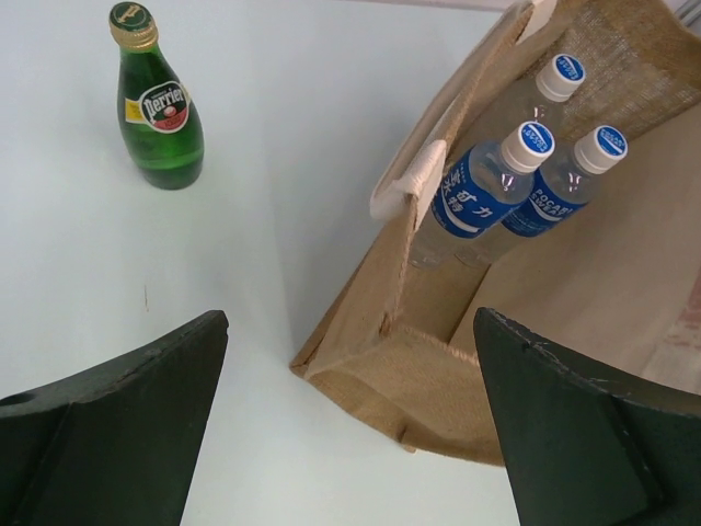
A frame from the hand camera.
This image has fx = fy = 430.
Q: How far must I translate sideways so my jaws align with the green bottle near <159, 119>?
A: 0.153 metres left
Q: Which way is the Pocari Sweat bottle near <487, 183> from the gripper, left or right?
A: right
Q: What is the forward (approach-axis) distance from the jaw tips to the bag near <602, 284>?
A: 0.118 metres
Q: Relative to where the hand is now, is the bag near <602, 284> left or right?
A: right
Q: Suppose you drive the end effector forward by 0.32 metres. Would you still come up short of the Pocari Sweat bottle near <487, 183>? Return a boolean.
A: false
